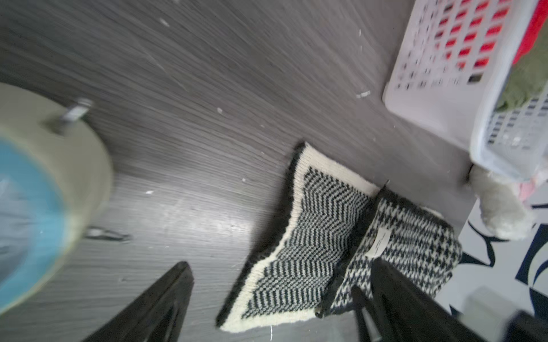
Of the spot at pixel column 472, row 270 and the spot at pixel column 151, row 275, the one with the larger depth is the spot at pixel column 472, row 270.
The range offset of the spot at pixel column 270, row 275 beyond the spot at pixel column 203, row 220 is 4.8 cm.
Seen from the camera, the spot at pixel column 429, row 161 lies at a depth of 34.8 cm.
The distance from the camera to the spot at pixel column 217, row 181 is 15.6 cm.
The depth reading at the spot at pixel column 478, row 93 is 13.5 cm.
